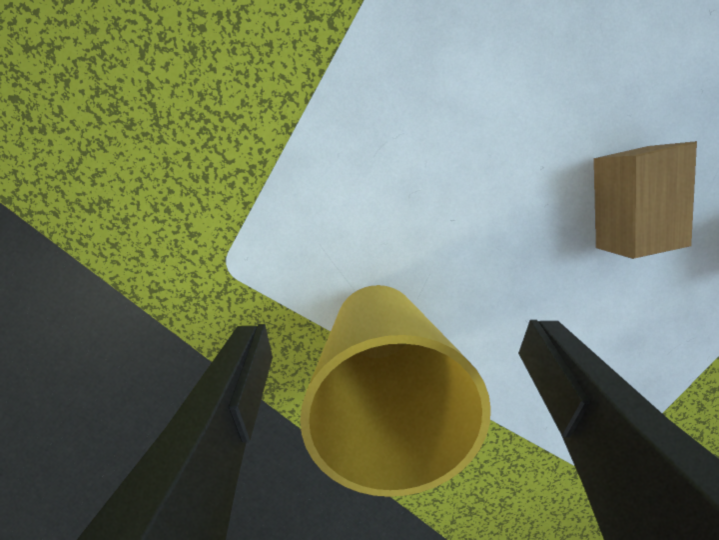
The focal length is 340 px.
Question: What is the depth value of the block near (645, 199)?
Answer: 15 cm.

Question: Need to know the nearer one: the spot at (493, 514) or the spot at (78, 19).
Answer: The spot at (78, 19).

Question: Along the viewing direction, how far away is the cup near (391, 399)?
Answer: 16 cm.

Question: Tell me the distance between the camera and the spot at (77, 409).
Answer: 99 cm.

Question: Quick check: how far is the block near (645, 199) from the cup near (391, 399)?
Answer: 15 cm.

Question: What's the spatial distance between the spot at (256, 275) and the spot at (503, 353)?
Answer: 15 cm.

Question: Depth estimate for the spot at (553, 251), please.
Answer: 19 cm.

